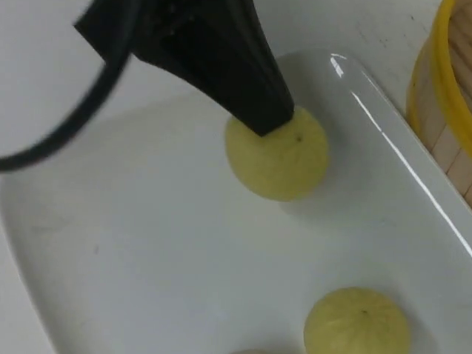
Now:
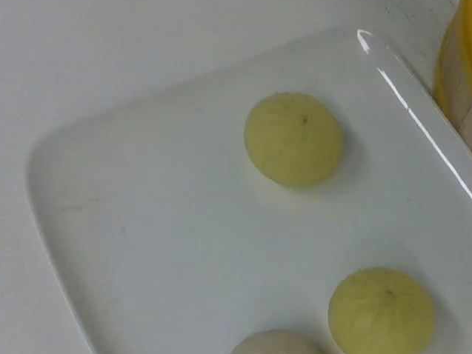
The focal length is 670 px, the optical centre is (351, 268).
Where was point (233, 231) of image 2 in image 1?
[208, 252]
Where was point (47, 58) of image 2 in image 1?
[23, 81]
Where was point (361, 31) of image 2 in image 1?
[334, 55]
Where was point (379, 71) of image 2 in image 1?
[352, 95]
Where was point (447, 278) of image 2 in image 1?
[422, 297]
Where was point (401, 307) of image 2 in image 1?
[376, 327]
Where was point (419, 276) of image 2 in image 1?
[394, 296]
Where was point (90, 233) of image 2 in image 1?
[63, 255]
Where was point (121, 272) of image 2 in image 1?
[95, 293]
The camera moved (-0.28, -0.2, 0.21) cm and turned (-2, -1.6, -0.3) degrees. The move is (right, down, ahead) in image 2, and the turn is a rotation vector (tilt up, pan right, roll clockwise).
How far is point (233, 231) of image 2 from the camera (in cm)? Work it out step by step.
Match in image 1: (208, 252)
Lens distortion: small
Corrected for the turn = (208, 252) rotated by (2, 1.6, 0.3) degrees = (227, 228)
Disparity in x = 227 - 233 = -6 px, too small to triangulate
Depth ≈ 37.9 cm
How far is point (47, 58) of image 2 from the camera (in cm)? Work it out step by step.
Match in image 1: (23, 81)
Lens distortion: small
Corrected for the turn = (23, 81) rotated by (2, 1.6, 0.3) degrees = (44, 57)
Disparity in x = 44 - 47 = -3 px, too small to triangulate
Depth ≈ 40.7 cm
